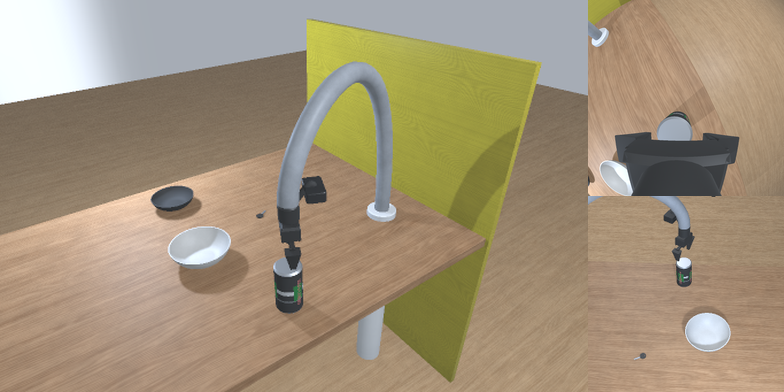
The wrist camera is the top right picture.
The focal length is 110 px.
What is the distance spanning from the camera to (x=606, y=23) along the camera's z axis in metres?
0.315

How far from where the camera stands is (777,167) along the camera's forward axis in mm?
953

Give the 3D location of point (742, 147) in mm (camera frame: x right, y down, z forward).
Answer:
(600, 516, 956)

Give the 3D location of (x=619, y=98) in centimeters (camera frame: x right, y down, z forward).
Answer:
(-21.6, 0.1, 30.3)

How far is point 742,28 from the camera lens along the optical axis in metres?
1.019

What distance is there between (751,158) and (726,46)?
50.26 inches

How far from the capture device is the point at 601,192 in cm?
27.6

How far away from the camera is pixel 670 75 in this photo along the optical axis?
0.310 metres

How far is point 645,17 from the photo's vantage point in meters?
0.319

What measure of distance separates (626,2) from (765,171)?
213.3 centimetres

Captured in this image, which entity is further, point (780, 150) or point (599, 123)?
point (780, 150)

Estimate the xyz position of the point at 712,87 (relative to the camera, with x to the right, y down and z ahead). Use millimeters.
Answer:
(242, -96, 974)

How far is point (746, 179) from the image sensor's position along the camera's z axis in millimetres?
938

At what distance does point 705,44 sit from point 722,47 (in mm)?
185

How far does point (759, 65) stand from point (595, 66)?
4.638ft

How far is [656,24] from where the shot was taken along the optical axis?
0.318 metres

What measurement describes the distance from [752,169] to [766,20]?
2128 mm

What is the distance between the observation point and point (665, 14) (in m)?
1.004

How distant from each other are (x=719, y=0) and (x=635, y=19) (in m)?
1.455
